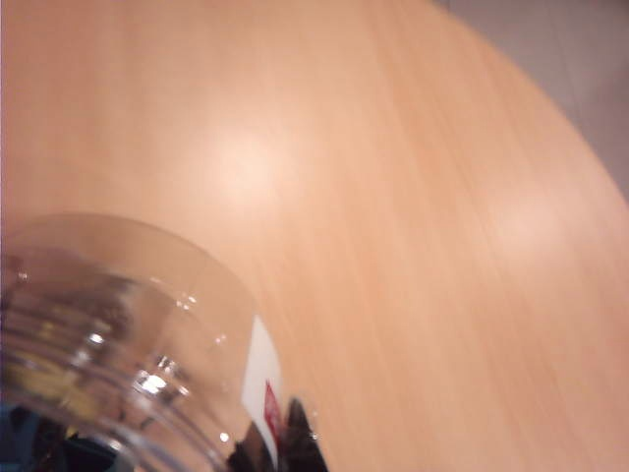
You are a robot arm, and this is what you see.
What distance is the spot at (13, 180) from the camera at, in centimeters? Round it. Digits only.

29

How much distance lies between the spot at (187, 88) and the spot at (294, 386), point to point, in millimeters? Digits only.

253

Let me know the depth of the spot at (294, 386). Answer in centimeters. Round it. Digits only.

31

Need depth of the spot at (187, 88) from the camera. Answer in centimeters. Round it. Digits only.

37

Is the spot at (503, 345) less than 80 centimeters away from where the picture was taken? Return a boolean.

True

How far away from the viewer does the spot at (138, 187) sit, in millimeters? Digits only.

323

